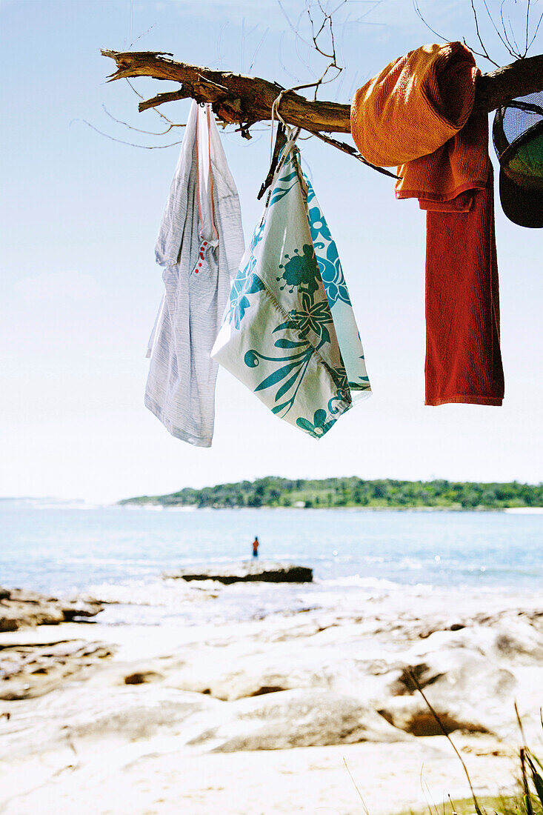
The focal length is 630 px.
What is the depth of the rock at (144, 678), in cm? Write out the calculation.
Opposite edges: (123, 681), (160, 674)
True size: about 35.9 cm
Size in the image = sqrt((160 - 123)^2 + (681 - 674)^2) = 38 px
Depth = focal length * true size / size in the image = 630 * 35.9 / 38 = 595.2 cm
